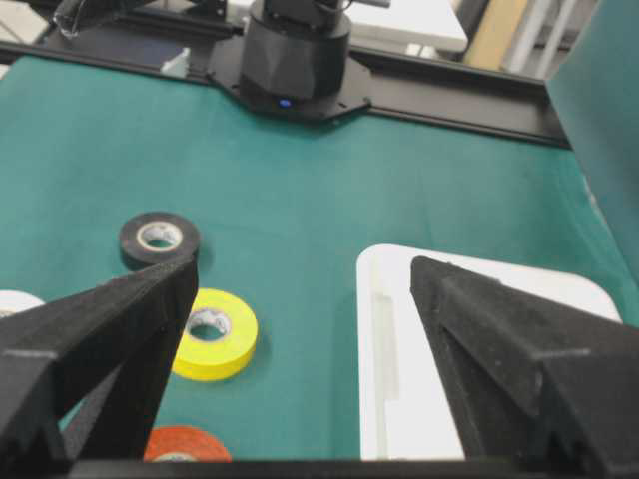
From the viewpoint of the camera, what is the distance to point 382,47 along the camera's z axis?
1182mm

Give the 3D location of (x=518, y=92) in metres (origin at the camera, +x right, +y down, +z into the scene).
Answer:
(0.287, -0.223, 0.919)

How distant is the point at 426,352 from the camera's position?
1.717 feet

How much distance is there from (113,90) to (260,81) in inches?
6.69

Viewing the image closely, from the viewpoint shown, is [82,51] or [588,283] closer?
[588,283]

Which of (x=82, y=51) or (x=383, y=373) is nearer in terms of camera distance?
(x=383, y=373)

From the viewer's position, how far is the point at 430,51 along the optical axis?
1212 mm

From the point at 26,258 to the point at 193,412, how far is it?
198mm

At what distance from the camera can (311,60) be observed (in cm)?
71.5

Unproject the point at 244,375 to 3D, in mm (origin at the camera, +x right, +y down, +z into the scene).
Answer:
(-53, 93, 473)

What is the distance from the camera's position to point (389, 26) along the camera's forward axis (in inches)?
44.52

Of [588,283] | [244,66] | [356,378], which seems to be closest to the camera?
[356,378]

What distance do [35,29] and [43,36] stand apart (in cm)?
4.8

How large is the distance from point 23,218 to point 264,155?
10.01 inches

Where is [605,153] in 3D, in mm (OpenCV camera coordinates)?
(313, -104, 701)

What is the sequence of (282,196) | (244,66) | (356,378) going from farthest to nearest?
(244,66) > (282,196) > (356,378)

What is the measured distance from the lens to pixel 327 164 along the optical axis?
71.0cm

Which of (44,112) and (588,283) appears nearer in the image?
(588,283)

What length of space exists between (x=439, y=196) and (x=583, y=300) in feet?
0.659

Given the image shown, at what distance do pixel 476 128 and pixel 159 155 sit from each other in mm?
398

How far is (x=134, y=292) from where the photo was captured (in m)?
0.118

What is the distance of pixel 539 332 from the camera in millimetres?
96

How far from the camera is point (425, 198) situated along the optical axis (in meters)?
0.696
